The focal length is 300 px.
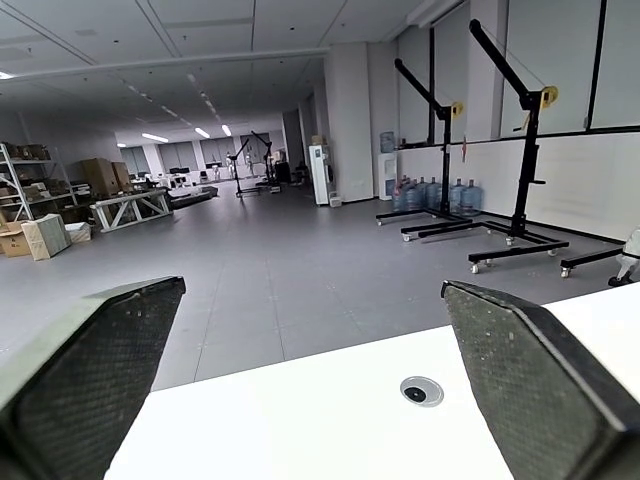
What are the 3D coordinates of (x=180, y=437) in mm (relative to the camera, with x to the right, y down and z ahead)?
(-188, 237, 411)

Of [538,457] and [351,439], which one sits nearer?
[538,457]

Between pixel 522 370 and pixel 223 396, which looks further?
pixel 223 396

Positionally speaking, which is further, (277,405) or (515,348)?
(277,405)

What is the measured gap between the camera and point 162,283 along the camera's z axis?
8.5cm

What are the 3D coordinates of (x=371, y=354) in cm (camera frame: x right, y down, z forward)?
(8.9, 16.0, 52.3)

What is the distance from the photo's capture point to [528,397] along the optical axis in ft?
0.198

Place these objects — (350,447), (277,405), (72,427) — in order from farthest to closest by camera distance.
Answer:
(277,405) → (350,447) → (72,427)

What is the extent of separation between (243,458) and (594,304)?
66.9 centimetres

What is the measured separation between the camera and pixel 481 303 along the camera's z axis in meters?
0.076

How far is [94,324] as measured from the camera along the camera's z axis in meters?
0.061

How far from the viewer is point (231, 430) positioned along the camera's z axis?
1.353ft

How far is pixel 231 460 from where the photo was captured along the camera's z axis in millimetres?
372

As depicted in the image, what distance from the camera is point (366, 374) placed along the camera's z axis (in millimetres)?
479

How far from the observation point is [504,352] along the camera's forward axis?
6.7 centimetres

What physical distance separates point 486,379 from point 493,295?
0.021 m

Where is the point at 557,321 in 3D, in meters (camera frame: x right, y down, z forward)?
(0.048, 0.012, 0.061)

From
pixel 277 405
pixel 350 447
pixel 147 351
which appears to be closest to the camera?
pixel 147 351

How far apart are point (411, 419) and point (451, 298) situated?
366mm

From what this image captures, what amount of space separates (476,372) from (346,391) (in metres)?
0.408

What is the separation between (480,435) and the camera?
36.2 centimetres

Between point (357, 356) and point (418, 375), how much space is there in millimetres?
104

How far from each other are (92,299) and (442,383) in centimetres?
47.3
